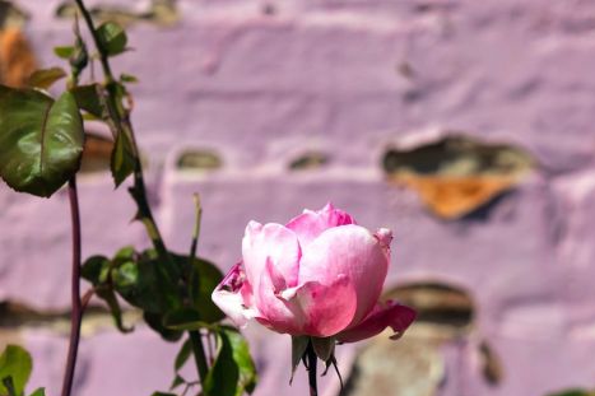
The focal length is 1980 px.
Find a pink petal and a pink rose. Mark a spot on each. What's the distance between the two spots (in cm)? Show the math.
Pink petal: pixel (349, 262), depth ≈ 83.6 cm
Pink rose: pixel (312, 278), depth ≈ 83.4 cm
Offset in the image plane ≈ 1.7 cm
Depth offset = 83.6 - 83.4 = 0.2 cm
Distance = √(offset in the image plane² + depth offset²) = √(1.7² + 0.2²) = 1.7 cm
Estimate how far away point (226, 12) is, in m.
1.512
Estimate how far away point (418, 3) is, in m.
1.536
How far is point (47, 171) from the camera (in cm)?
88.9
